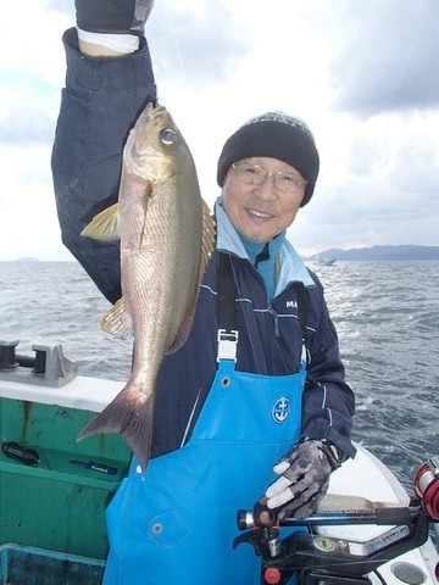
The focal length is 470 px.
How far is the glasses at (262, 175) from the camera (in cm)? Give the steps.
Edge pixels: (231, 170), (305, 186)
True span ≈ 14.8 cm
Span in the image = √((305 - 231)² + (186 - 170)²) = 76 px
Depth = focal length · true span / span in the image = 470 · 14.8 / 76 = 91.5 cm
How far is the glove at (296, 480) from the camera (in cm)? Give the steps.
Edge pixels: (326, 440), (278, 521)
True span ≈ 15.3 cm
Span in the image = √((326 - 278)² + (521 - 440)²) = 94 px
Depth = focal length · true span / span in the image = 470 · 15.3 / 94 = 76.5 cm
